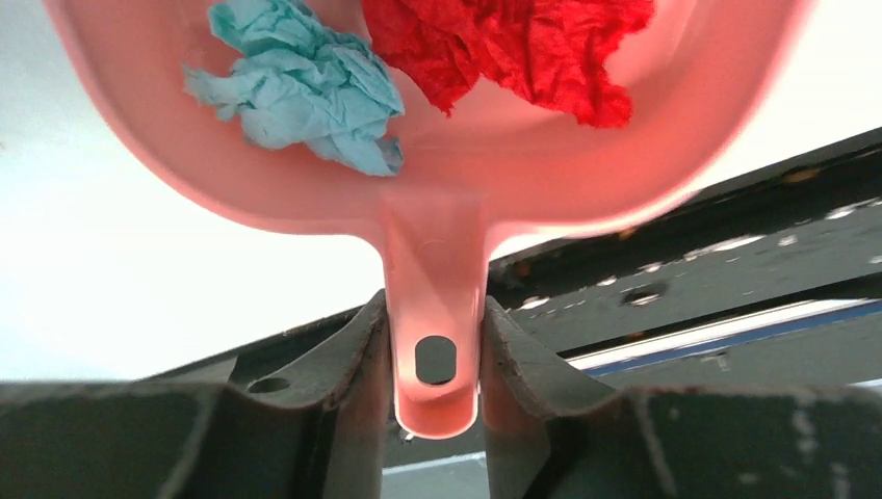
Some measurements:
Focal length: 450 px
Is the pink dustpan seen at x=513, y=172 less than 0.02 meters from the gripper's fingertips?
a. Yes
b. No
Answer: b
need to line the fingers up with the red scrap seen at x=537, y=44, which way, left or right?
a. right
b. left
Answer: a
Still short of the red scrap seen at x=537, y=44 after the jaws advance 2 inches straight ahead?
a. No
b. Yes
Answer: a
